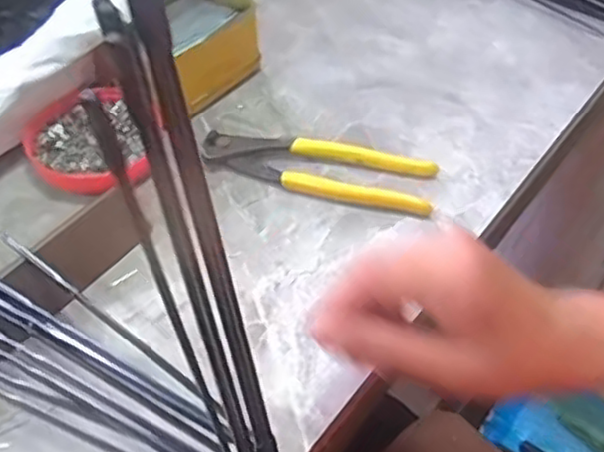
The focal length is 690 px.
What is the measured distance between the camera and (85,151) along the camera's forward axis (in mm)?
505

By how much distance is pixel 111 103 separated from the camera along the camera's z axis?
0.53m

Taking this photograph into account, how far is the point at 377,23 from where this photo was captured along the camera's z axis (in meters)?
0.63

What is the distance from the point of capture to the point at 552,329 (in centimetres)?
31.7

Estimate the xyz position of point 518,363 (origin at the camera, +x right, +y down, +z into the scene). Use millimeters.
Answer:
(100, 64, 317)

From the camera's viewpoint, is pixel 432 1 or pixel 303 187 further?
pixel 432 1

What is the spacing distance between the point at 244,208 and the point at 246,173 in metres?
0.03

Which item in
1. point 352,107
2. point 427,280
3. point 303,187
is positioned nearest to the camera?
point 427,280

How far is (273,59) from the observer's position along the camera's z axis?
23.37 inches

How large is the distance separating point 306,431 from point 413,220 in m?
0.16

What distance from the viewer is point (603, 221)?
962 mm

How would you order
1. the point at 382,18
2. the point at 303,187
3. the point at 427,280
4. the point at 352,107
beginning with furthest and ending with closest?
the point at 382,18 → the point at 352,107 → the point at 303,187 → the point at 427,280

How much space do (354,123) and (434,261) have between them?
25.0 centimetres

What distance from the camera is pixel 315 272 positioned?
0.45 m

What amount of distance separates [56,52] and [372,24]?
0.915ft

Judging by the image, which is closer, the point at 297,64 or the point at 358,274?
the point at 358,274

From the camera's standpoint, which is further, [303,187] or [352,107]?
[352,107]

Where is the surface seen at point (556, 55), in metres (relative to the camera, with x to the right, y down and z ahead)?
(0.228, -0.153, 0.602)

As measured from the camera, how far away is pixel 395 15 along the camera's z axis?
2.082ft

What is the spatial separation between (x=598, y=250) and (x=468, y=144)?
0.56m

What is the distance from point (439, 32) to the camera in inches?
24.36

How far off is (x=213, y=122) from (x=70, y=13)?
12.5 centimetres

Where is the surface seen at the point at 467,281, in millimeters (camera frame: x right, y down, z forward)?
(73, 24, 303)
